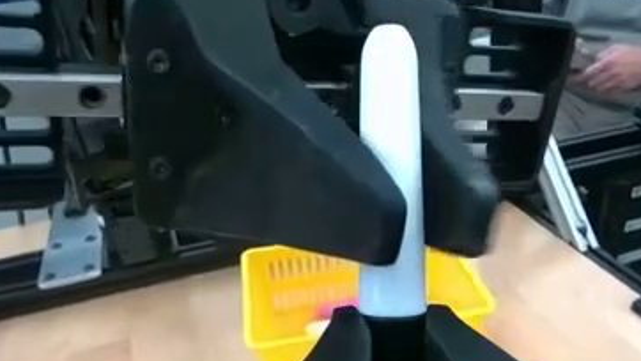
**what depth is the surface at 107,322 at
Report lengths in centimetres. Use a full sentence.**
The surface at 107,322 lies at roughly 44.9 centimetres from the camera.

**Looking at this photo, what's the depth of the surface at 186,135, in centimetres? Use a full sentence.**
Seen from the camera, the surface at 186,135 lies at a depth of 13.5 centimetres.

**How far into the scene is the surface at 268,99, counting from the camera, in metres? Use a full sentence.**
In this image, the depth of the surface at 268,99 is roughly 0.113 metres.

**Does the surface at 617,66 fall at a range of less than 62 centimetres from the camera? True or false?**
false

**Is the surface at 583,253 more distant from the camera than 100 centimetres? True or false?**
false

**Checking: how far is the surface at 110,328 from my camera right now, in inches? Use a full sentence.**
The surface at 110,328 sits 17.5 inches from the camera.

